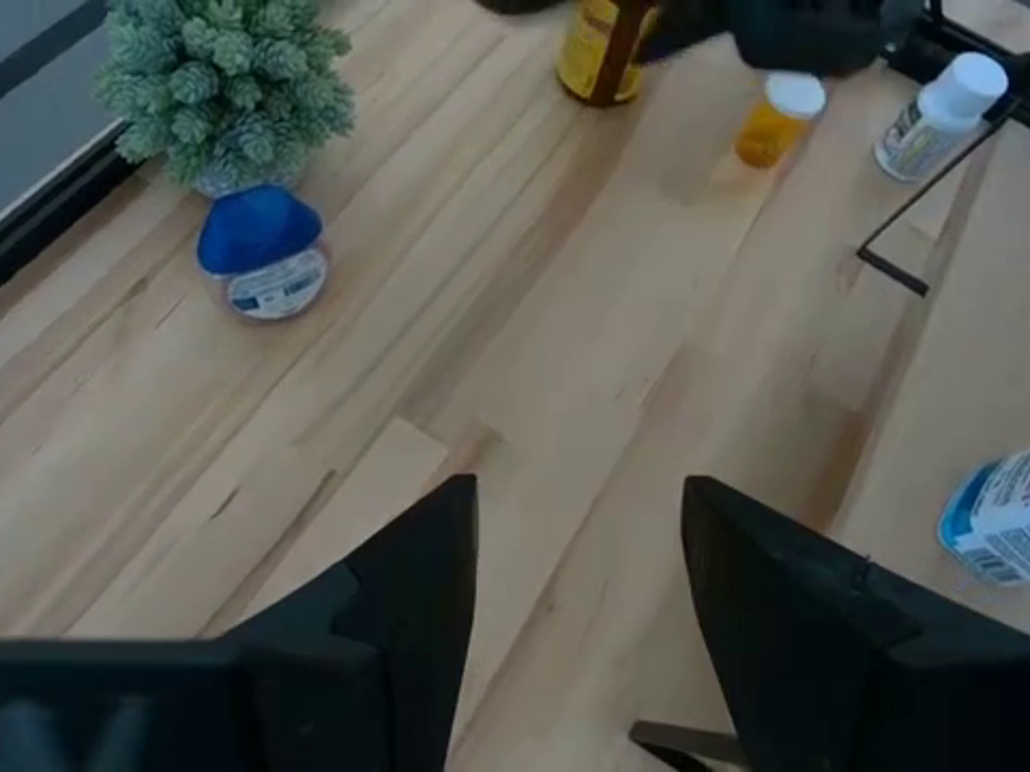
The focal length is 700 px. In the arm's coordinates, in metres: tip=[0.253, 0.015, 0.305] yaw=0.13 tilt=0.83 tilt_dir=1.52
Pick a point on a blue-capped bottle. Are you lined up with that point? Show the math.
Blue-capped bottle: at (265, 249)
Spot straight below the gripper: (441, 674)
Offset right in the picture ≈ -0.114 m
Offset up in the picture ≈ 0.212 m
Picture right, in the arm's axes = (cos(yaw), sin(yaw)) = (cos(0.13), sin(0.13)) = (0.992, 0.130)
Picture up, in the arm's axes = (-sin(yaw), cos(yaw)) = (-0.130, 0.992)
Move = offset right · picture right + offset up · picture up = -0.114 · (0.992, 0.130) + 0.212 · (-0.130, 0.992) = (-0.141, 0.195) m
New position = tip + move = (0.253, 0.015) + (-0.141, 0.195) = (0.112, 0.210) m
Length of the move = √((-0.141)² + 0.195²) = 0.241 m
Lined up (within 0.02 m)? 0.241 ≥ 0.02, so no
